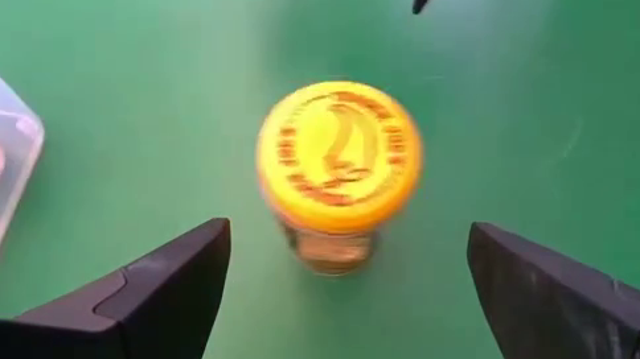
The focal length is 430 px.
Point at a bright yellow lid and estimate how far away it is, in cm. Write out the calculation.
Pixel: (340, 140)
Opposite edges: (339, 82), (339, 232)
Size in the image = 232 − 82 = 150 px
Physical size ≈ 5.2 cm
Depth = focal length × physical size ÷ size in the image = 430 × 5.2 ÷ 150 = 14.9 cm
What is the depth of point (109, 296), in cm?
6.6
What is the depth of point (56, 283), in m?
0.222
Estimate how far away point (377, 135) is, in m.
0.141
